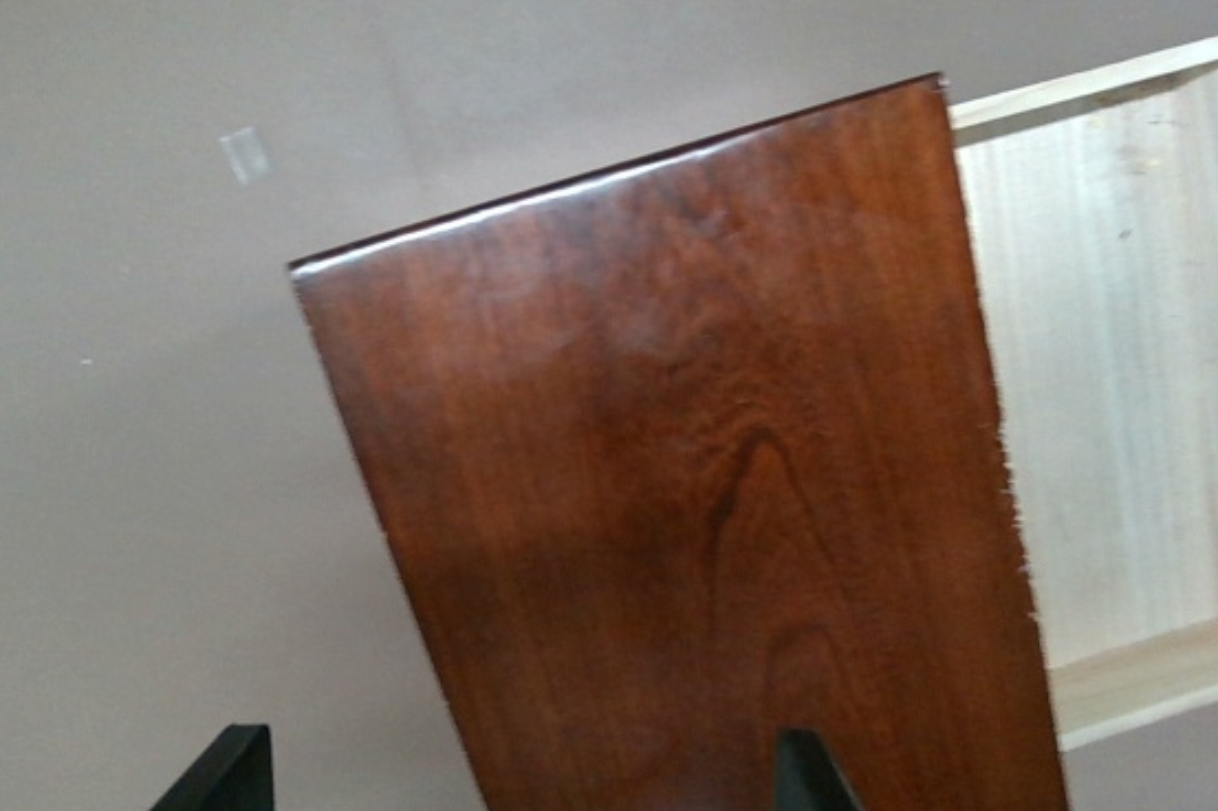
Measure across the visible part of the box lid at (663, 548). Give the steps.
Actual size ~ 25.0 cm
Edges: (417, 621), (1001, 450)
Size in pixels = sqrt((1001 - 417)**2 + (621 - 450)**2) = 609 px
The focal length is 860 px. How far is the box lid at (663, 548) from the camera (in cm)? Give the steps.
Distance from the camera = focal length * actual size / size in pixels = 860 * 25.0 / 609 = 35.3 cm
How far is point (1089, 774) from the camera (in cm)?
62.9
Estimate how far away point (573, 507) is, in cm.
34.5
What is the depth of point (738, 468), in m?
0.345
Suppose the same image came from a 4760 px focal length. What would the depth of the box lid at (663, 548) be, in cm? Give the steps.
Distance from the camera = focal length * actual size / size in pixels = 4760 * 25.0 / 609 = 195.4 cm
